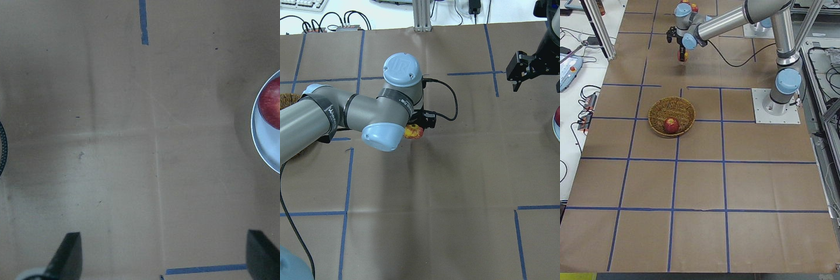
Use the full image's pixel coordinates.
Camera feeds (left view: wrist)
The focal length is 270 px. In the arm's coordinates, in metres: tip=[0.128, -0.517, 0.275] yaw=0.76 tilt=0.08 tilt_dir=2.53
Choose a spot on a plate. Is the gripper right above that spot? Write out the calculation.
Plate: at (266, 145)
Where the gripper would land: (153, 169)
Offset right in the image ≈ 0.174 m
Offset up in the image ≈ 0.036 m
Image right, in the arm's axes = (cos(yaw), sin(yaw)) = (cos(0.76), sin(0.76)) = (0.725, 0.689)
Image up, in the arm's axes = (-sin(yaw), cos(yaw)) = (-0.689, 0.725)
Move = offset right × image right + offset up × image up = 0.174 × (0.725, 0.689) + 0.036 × (-0.689, 0.725) = (0.101, 0.146) m
Goal = tip + move = (0.128, -0.517) + (0.101, 0.146) = (0.229, -0.371) m
Length of the move = √(0.101² + 0.146²) = 0.178 m
Lined up (within 0.02 m)? 0.178 ≥ 0.02, so no
